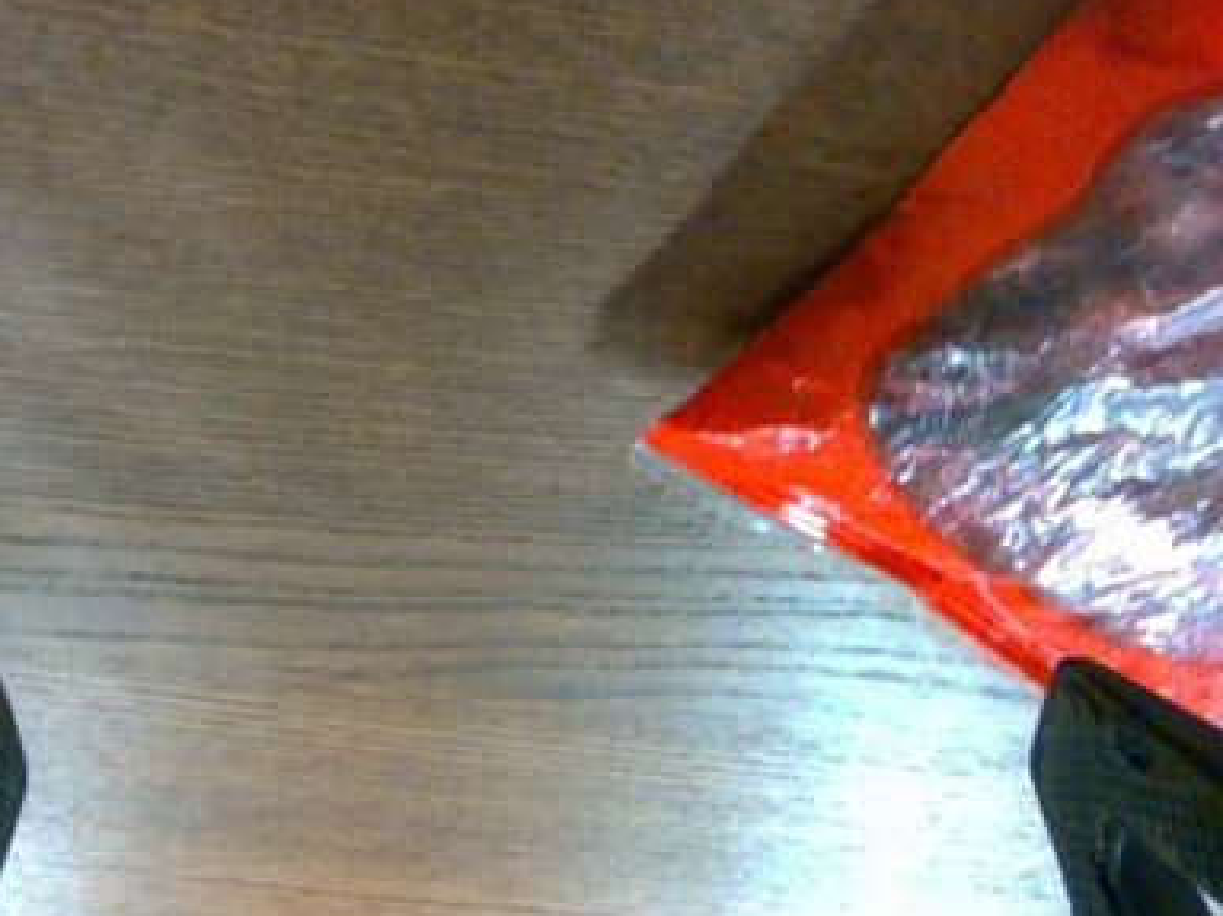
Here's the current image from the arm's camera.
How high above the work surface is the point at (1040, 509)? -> Roughly 2.6 cm.
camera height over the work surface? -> Roughly 15.4 cm.
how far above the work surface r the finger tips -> Roughly 8.1 cm.
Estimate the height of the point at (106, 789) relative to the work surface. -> Roughly 0.0 cm.
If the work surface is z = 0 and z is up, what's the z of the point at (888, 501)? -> Roughly 2.0 cm.
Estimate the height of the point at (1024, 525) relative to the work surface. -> Roughly 2.5 cm.
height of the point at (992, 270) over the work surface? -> Roughly 1.5 cm.
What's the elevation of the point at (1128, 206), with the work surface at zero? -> Roughly 1.8 cm.
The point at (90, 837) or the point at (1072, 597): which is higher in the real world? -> The point at (1072, 597).
